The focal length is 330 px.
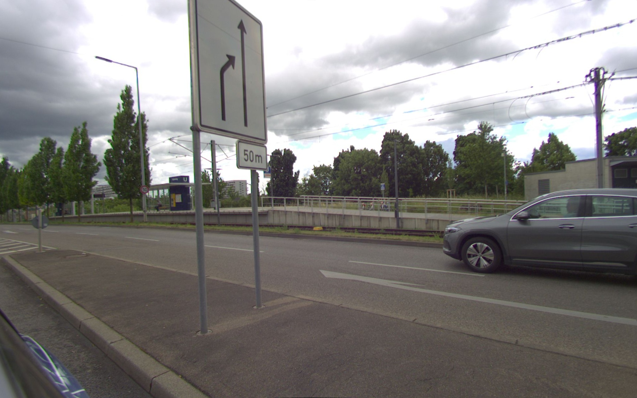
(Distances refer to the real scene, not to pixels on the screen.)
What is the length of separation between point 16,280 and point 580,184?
3174 cm

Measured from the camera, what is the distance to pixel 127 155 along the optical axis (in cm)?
2523

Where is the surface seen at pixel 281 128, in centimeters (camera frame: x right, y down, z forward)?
(-42, -88, 431)

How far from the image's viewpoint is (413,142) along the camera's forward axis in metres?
45.8

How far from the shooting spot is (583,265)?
5.60 metres

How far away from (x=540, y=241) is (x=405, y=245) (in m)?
4.86

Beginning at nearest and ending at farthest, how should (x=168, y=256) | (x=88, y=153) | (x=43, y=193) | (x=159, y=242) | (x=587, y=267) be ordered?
(x=587, y=267)
(x=168, y=256)
(x=159, y=242)
(x=88, y=153)
(x=43, y=193)

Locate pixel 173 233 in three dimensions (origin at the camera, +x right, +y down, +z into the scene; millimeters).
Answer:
(-7327, 1827, 17347)

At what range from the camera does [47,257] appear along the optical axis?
8.84 m

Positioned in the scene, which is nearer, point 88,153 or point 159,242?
point 159,242

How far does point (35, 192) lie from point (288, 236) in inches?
1552

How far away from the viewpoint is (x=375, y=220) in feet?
61.9

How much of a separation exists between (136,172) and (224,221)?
757cm

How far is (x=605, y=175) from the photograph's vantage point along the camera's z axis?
1887 cm

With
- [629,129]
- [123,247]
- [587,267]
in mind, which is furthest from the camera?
[629,129]

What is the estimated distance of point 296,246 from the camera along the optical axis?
1115 cm

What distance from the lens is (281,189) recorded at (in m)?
57.2

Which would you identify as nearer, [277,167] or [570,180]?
[570,180]

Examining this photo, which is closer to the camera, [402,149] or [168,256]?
[168,256]

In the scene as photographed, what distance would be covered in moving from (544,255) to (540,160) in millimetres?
43246

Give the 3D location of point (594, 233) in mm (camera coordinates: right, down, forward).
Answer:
(4686, 578, 5531)

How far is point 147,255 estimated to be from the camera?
32.2ft

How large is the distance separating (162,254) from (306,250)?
4.43m
